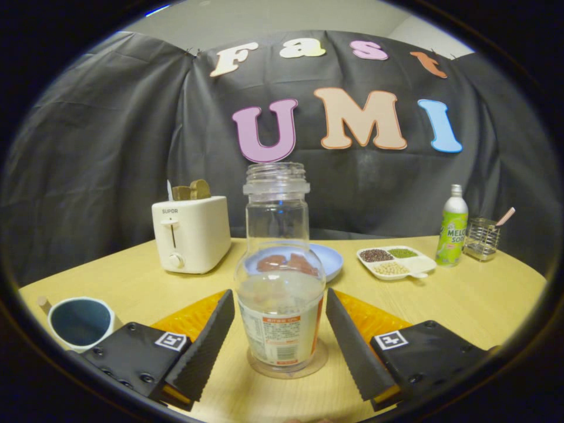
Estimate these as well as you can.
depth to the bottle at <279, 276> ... 10.6 centimetres
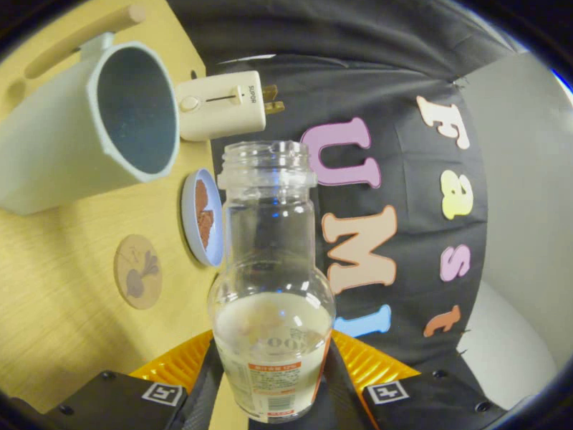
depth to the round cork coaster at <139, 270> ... 20.5 centimetres
